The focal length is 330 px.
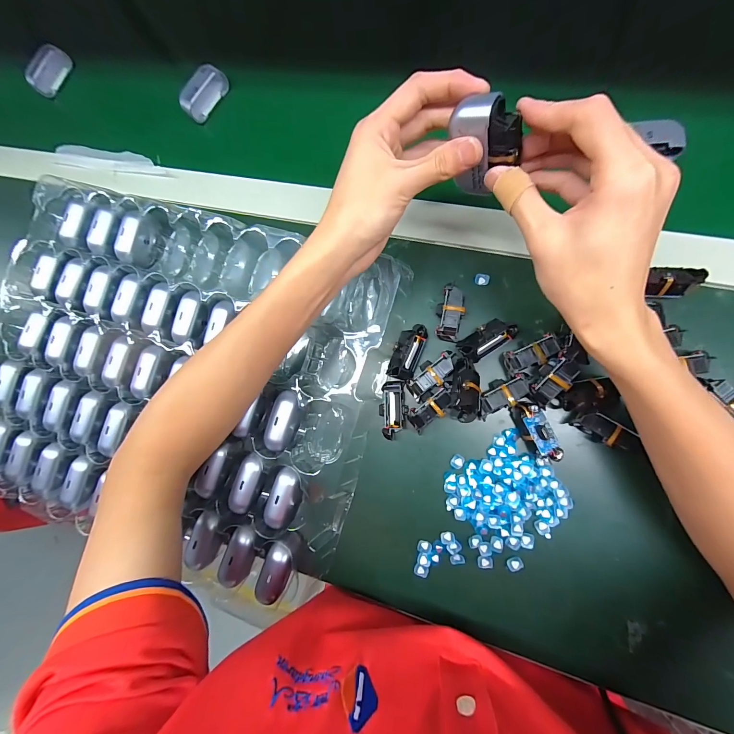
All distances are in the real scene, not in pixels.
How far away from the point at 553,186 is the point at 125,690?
0.387 metres

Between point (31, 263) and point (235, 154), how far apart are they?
1.525 ft

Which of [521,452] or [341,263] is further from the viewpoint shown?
[521,452]

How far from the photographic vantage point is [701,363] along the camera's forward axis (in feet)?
0.865

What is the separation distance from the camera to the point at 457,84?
8.04 inches

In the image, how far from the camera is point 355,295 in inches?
12.90

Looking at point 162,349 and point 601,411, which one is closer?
point 601,411

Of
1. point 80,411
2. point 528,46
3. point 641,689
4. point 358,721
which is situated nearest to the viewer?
point 358,721

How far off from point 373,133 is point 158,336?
0.916 feet

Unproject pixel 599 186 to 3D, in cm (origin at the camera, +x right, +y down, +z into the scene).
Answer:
(12.3, -9.6, 17.3)

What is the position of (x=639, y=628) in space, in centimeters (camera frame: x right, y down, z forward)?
(22.3, 21.4, 26.7)

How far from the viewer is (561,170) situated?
220 millimetres

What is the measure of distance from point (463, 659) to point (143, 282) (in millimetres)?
449

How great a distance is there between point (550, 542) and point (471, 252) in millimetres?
273

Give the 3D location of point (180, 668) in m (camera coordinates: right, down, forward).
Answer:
(-0.108, 0.175, 0.189)

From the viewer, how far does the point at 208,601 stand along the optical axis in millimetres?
295

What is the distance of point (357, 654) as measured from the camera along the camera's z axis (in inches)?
8.71

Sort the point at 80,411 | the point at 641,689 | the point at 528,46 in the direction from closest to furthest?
the point at 641,689, the point at 80,411, the point at 528,46

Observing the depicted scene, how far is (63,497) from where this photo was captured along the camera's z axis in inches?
13.41

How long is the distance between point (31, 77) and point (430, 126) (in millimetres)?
563

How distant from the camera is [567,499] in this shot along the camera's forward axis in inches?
11.18

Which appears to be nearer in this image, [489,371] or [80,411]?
[489,371]

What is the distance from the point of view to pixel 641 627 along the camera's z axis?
267 millimetres
